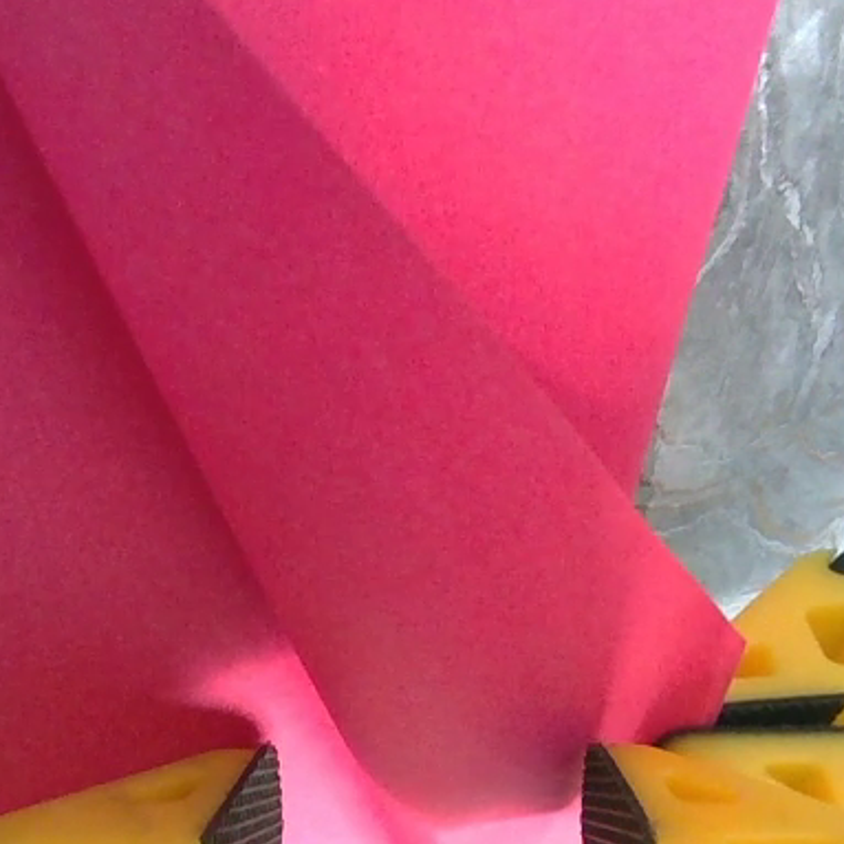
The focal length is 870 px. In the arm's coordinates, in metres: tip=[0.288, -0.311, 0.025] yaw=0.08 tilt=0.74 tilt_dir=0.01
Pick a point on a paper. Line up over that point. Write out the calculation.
Paper: pixel (36, 540)
Spot straight below the gripper: (424, 787)
Offset right in the picture ≈ -0.030 m
Offset up in the picture ≈ 0.041 m
Picture right, in the arm's axes = (cos(yaw), sin(yaw)) = (cos(0.08), sin(0.08)) = (0.997, 0.080)
Picture up, in the arm's axes = (-sin(yaw), cos(yaw)) = (-0.080, 0.997)
Move = offset right × picture right + offset up × picture up = -0.030 × (0.997, 0.080) + 0.041 × (-0.080, 0.997) = (-0.033, 0.038) m
Target = tip + move = (0.288, -0.311) + (-0.033, 0.038) = (0.255, -0.273) m
Distance to move = √((-0.033)² + 0.038²) = 0.050 m
Lined up to begin with (within 0.02 m)? 0.050 ≥ 0.02, so no
